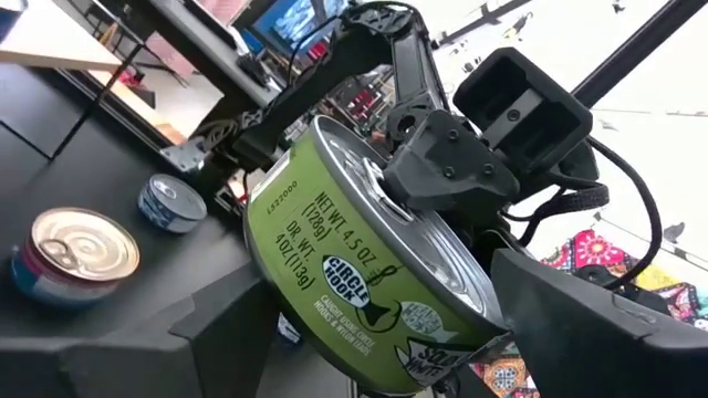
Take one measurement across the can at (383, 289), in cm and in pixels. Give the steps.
Actual span ≈ 7.3 cm
Endpoints: (268, 171), (457, 365)
Span in the image = √((457 − 268)² + (365 − 171)²) = 271 px
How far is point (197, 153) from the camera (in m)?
0.681
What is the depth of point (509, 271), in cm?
9.5
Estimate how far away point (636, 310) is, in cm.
6.8
